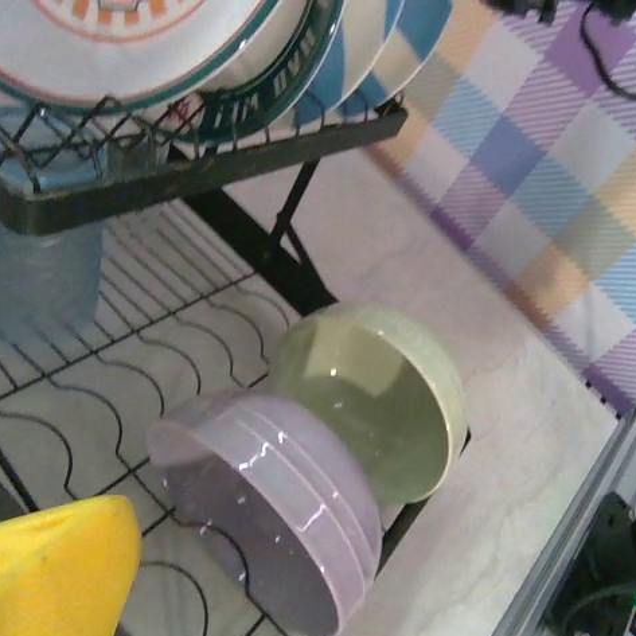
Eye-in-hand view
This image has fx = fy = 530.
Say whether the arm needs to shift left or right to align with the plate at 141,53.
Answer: Left.
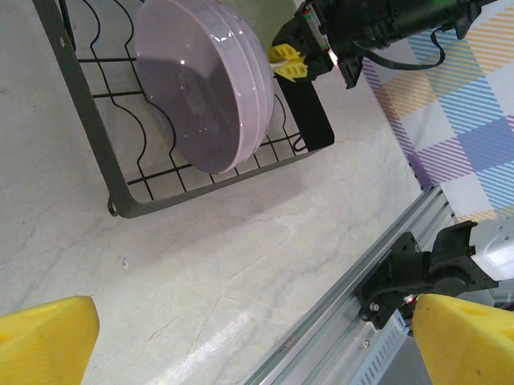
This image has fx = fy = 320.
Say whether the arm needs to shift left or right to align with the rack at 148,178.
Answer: Left.
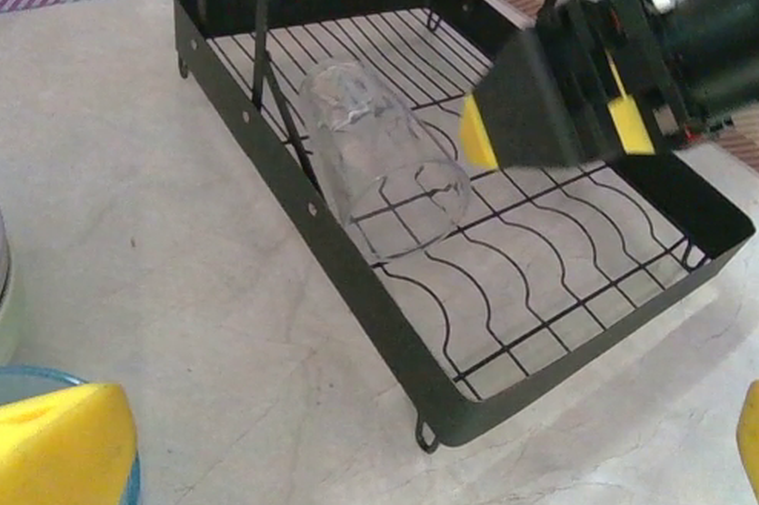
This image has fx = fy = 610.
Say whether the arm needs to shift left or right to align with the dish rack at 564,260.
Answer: Right.
